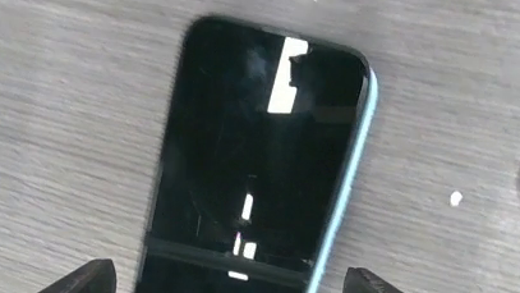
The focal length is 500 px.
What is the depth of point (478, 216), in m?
0.195
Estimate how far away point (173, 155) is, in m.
0.202
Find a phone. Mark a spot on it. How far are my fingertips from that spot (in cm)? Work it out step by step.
Where the fingertips would meet: pixel (226, 281), depth ≈ 14.9 cm
Phone: pixel (272, 106), depth ≈ 19.2 cm
Ahead = object depth - fingertip depth = 19.2 - 14.9 = 4.3 cm
Right of the fingertips ≈ 1.7 cm
Down from the fingertips ≈ -6.2 cm
Distance = √(ahead² + right² + down²) = √(4.3² + 1.7² + (-6.2)²) = 7.7 cm
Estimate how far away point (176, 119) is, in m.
0.199
